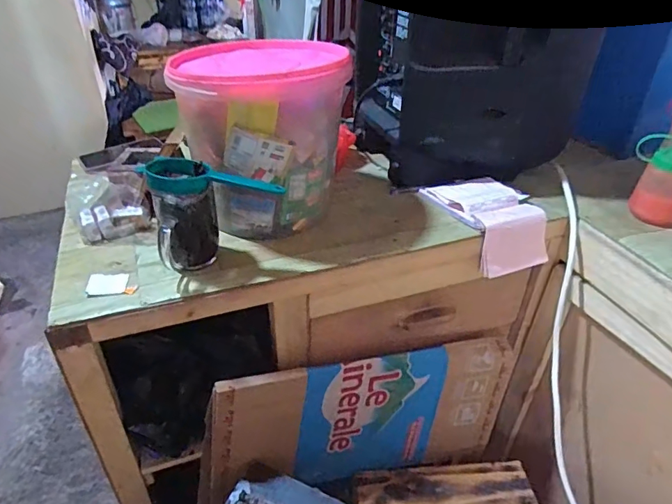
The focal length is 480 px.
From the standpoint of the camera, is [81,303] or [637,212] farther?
[637,212]

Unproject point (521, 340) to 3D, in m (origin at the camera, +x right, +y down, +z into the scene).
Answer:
(0.354, 0.170, 0.950)

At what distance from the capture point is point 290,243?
2.408 feet

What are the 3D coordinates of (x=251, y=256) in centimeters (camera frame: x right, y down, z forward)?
(-12.3, 0.6, 69.7)

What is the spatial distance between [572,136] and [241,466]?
0.783 meters

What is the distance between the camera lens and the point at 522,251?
0.756 m

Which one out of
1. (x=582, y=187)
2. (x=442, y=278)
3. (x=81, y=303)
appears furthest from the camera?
(x=582, y=187)

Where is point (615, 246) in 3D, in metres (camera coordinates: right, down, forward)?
(0.410, -0.009, 0.738)

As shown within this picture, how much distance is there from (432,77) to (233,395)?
1.868 feet

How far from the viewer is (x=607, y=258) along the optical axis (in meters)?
0.753

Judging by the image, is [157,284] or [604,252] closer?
[157,284]

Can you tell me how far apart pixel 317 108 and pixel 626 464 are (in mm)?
751

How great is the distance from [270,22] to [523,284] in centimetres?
109.0

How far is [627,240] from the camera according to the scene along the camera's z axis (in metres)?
0.739

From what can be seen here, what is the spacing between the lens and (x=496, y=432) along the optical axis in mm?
1047

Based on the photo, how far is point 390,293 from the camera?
763mm

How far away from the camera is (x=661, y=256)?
2.319 ft

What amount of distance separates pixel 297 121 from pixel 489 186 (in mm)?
366

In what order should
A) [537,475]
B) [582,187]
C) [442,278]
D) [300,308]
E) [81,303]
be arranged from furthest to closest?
[537,475] > [582,187] > [442,278] > [300,308] > [81,303]

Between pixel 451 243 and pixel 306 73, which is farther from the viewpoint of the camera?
pixel 451 243

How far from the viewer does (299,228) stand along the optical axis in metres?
0.748

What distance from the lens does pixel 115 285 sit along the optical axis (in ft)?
2.064

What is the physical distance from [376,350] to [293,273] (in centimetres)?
25.0
